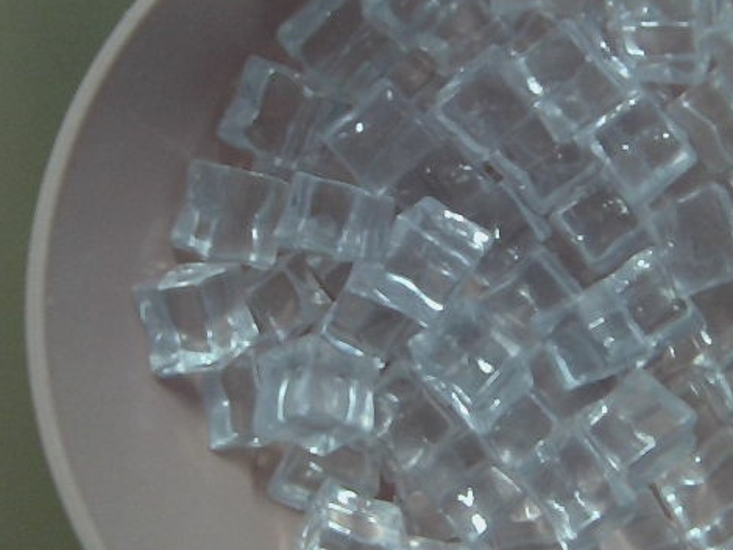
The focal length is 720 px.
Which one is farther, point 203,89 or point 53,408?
point 203,89

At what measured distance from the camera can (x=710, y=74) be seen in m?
0.169

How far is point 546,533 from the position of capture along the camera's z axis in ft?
0.571

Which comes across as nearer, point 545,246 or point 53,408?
point 53,408

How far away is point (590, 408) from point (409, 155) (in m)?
0.078

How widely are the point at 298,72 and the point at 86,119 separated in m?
0.056

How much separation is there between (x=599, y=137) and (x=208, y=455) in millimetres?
129

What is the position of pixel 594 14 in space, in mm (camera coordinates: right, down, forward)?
(56, -64, 173)

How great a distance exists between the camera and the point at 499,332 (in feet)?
0.589

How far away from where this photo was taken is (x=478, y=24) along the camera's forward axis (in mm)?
178

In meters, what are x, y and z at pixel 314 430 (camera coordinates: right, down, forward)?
(-0.012, 0.037, 0.174)

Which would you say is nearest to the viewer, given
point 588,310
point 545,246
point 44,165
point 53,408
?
point 53,408

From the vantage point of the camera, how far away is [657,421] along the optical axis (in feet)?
0.563

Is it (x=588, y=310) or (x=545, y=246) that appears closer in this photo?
(x=588, y=310)

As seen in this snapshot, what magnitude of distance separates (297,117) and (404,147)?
1.14 inches

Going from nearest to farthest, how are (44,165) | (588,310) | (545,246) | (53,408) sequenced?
(53,408), (588,310), (545,246), (44,165)

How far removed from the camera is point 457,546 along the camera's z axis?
6.87 inches

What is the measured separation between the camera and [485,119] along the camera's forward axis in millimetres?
183

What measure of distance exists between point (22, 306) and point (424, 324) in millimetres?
146

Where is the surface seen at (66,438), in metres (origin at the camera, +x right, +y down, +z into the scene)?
(-0.059, 0.032, 0.147)

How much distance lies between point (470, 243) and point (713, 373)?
7.3 centimetres

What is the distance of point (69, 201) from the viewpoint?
6.02 inches

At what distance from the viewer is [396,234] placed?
186 mm
